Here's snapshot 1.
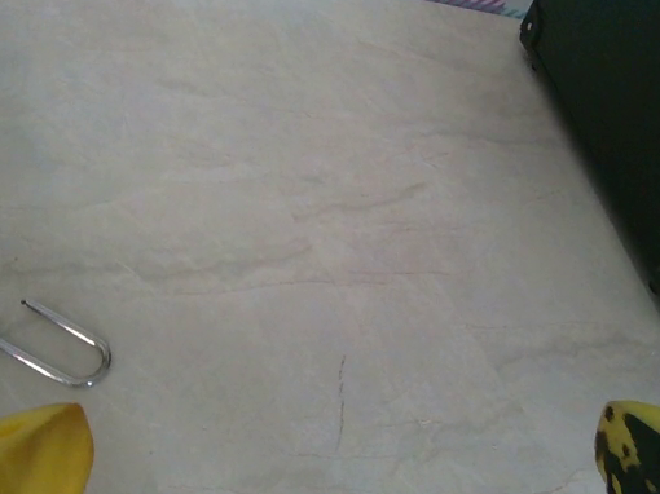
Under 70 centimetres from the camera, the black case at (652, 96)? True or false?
true
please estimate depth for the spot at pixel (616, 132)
33.5 centimetres
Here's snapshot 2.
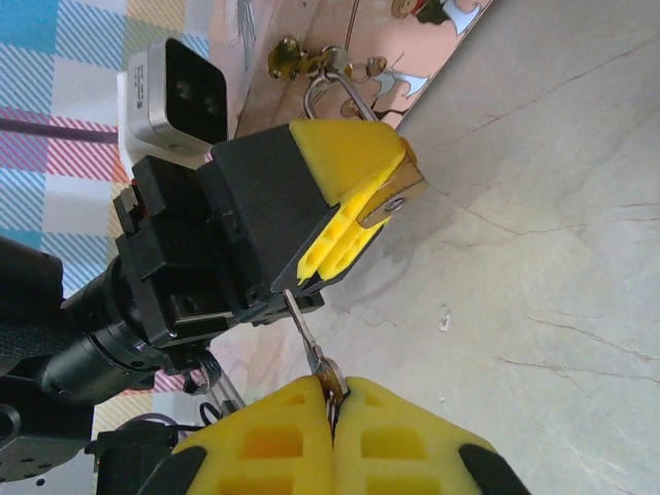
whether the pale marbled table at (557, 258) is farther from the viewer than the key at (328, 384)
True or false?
true
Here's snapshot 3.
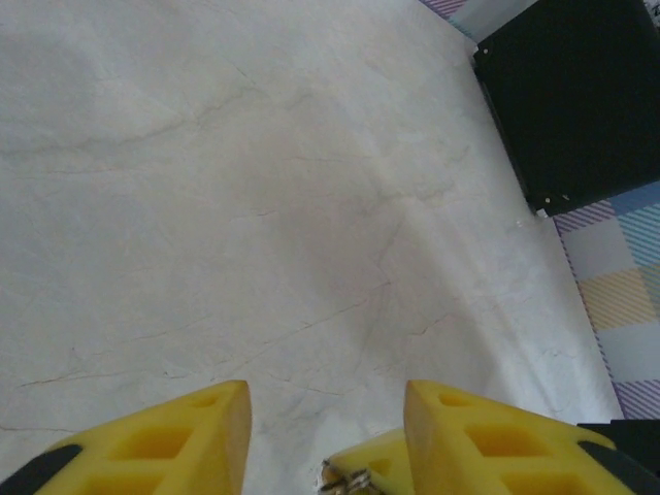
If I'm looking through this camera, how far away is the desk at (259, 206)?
27.2 centimetres
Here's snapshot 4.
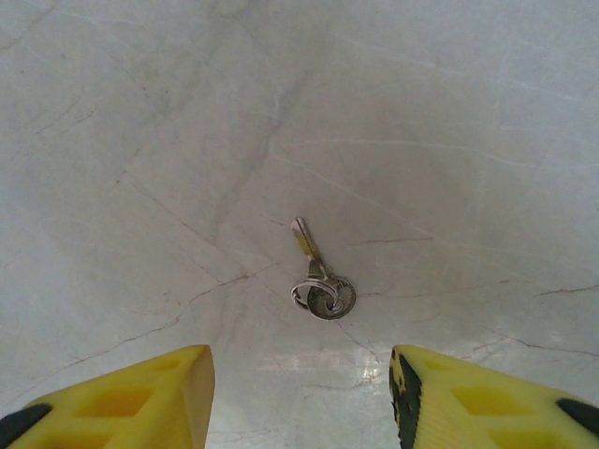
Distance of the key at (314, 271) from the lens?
11.9 centimetres
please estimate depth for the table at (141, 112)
12.5 centimetres
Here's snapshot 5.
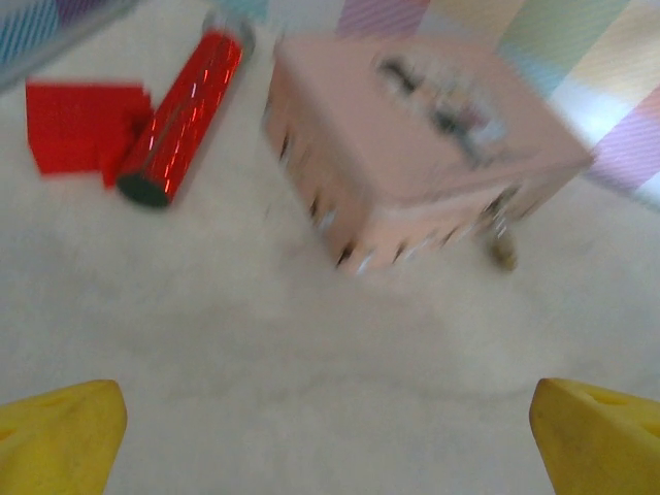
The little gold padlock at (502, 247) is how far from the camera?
34.9 centimetres
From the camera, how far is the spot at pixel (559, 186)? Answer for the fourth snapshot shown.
9.4 centimetres
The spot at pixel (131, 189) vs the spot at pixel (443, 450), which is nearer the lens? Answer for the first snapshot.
the spot at pixel (443, 450)
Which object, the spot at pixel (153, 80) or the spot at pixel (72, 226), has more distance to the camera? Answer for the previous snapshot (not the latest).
the spot at pixel (72, 226)
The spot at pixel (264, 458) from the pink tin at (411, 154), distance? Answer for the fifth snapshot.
21.1 centimetres
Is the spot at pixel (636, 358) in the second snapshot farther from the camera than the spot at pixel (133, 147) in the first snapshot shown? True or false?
false
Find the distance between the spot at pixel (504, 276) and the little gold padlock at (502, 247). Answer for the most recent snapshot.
2.8 centimetres
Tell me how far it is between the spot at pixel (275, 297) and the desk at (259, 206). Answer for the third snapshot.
6.2 centimetres
